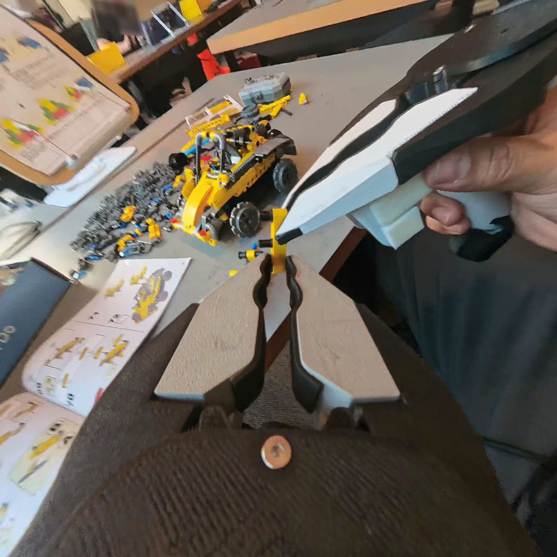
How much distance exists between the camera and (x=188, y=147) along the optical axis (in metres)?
0.500

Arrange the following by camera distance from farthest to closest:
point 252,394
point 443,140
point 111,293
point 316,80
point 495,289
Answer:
point 316,80 > point 111,293 > point 495,289 > point 443,140 > point 252,394

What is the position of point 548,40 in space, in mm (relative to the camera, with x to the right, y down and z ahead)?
(99, -87, 91)

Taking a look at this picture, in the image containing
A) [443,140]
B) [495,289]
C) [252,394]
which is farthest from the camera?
[495,289]

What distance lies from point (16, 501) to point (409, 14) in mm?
834

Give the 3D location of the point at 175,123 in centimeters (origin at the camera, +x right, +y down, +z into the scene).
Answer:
(-27.4, -41.2, 65.8)

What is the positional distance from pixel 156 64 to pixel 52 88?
4.983 ft

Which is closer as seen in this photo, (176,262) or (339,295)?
(339,295)

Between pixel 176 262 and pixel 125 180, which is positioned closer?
pixel 176 262

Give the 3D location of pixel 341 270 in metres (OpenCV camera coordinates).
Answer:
(0.170, -0.020, 0.662)

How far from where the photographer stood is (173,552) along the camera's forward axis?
0.125ft

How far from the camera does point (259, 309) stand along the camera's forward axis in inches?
3.80

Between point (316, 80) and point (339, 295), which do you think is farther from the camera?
point (316, 80)

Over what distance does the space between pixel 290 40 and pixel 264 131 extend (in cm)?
50.8

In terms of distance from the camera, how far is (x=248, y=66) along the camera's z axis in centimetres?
243.3

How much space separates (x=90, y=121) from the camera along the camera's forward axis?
52.5 cm

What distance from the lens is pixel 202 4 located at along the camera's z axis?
6.003 feet

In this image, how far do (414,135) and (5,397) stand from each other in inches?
17.20

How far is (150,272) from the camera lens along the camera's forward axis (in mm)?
315

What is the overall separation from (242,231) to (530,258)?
12.46 inches

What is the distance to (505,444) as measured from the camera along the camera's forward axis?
0.199 m

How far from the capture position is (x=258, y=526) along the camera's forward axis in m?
0.040

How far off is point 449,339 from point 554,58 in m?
0.245
